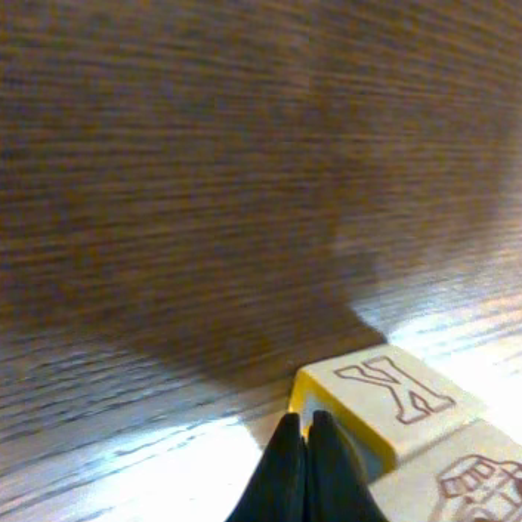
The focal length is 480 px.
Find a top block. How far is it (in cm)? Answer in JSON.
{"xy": [400, 407], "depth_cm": 10.0}
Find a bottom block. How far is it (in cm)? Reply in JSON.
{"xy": [475, 487], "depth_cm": 8.4}
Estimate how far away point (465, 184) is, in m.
0.118
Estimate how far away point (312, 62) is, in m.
0.078
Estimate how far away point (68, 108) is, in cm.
5.9
